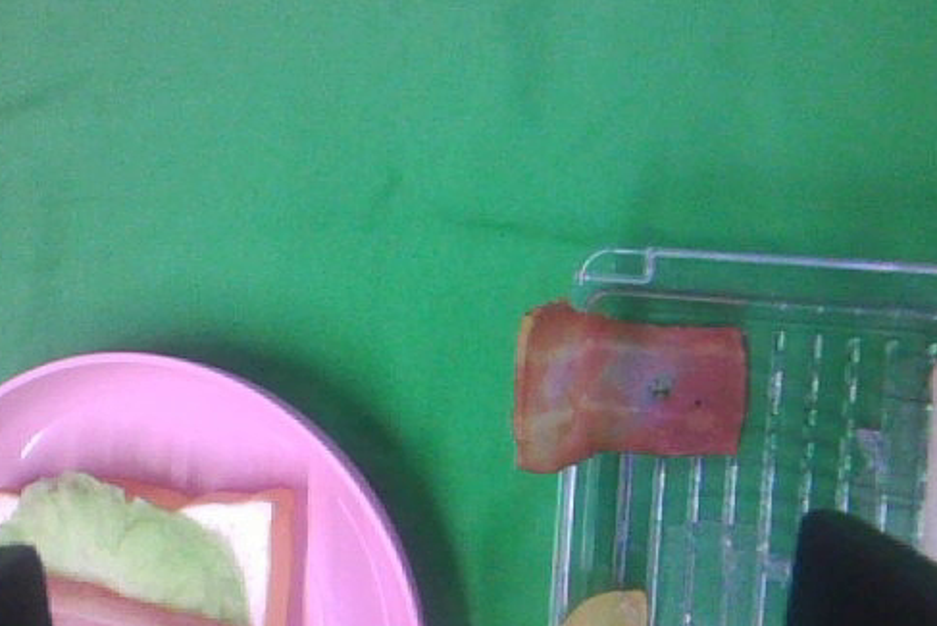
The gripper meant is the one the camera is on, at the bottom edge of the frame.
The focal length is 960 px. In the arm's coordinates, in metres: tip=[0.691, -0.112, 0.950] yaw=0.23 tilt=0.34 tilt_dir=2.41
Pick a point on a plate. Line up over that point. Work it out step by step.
Plate: pixel (181, 424)
Going straight down, the gripper lands at: (511, 381)
Error right in the picture ≈ -0.121 m
Error up in the picture ≈ -0.019 m
Picture right, in the arm's axes = (cos(yaw), sin(yaw)) = (cos(0.23), sin(0.23)) = (0.974, 0.228)
Picture up, in the arm's axes = (-sin(yaw), cos(yaw)) = (-0.228, 0.974)
Move = error right · picture right + error up · picture up = -0.121 · (0.974, 0.228) + (-0.019) · (-0.228, 0.974) = (-0.114, -0.046) m
New position = tip + move = (0.691, -0.112) + (-0.114, -0.046) = (0.577, -0.158) m
Distance to move = √((-0.114)² + (-0.046)²) = 0.123 m
Lined up before moving (within 0.02 m)? 0.123 ≥ 0.02, so no
